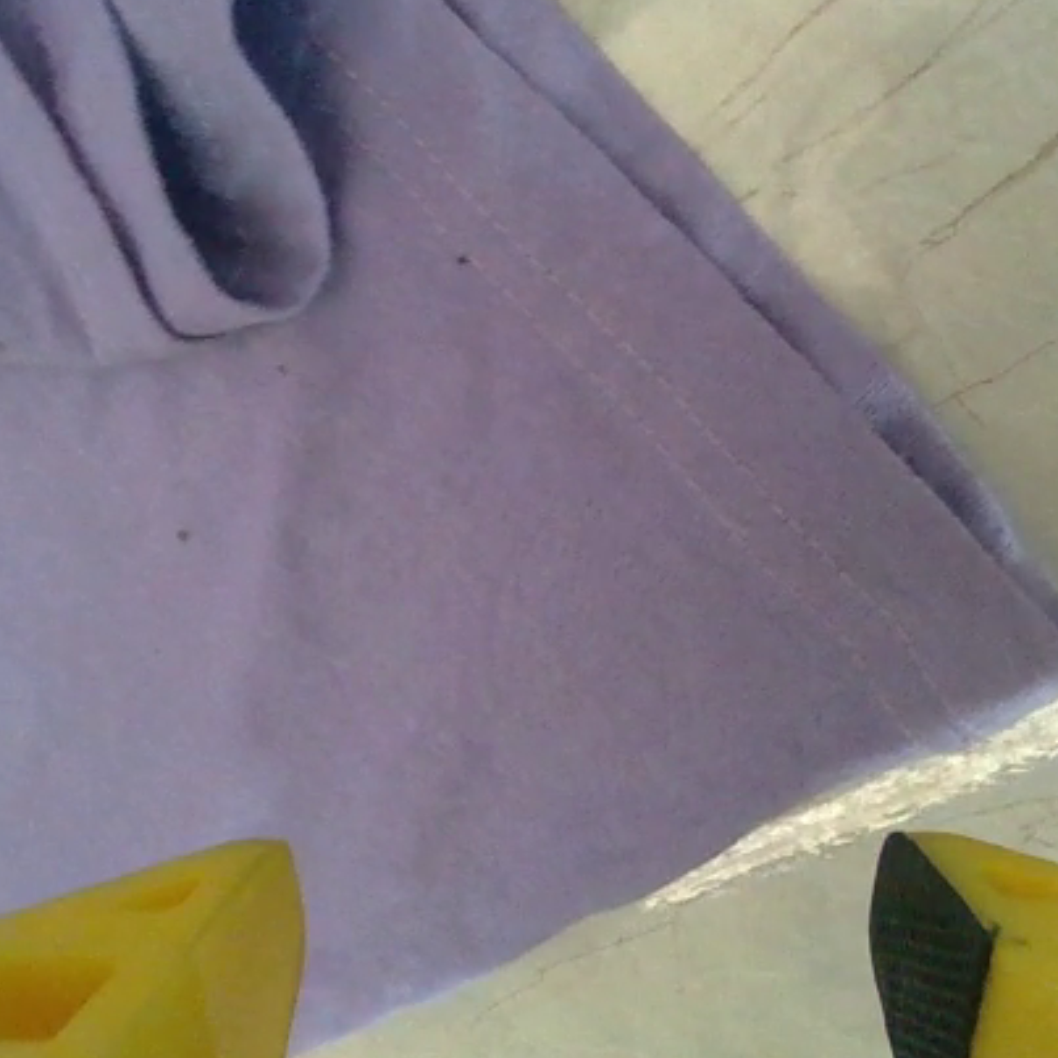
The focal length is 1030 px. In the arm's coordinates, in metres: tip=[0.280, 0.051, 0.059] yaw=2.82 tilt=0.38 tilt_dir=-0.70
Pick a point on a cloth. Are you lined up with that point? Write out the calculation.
Cloth: at (295, 426)
Where the gripper would land: (717, 652)
Gap right in the picture ≈ -0.064 m
Gap up in the picture ≈ 0.026 m
Picture right, in the arm's axes = (cos(yaw), sin(yaw)) = (cos(2.82), sin(2.82)) = (-0.949, 0.316)
Picture up, in the arm's axes = (-sin(yaw), cos(yaw)) = (-0.316, -0.949)
Move = gap right * picture right + gap up * picture up = -0.064 * (-0.949, 0.316) + 0.026 * (-0.316, -0.949) = (0.053, -0.045) m
Goal = tip + move = (0.280, 0.051) + (0.053, -0.045) = (0.333, 0.006) m
Length of the move = sqrt(0.053^2 + (-0.045)^2) = 0.070 m
Lined up (within 0.02 m)? 0.070 >= 0.02, so no
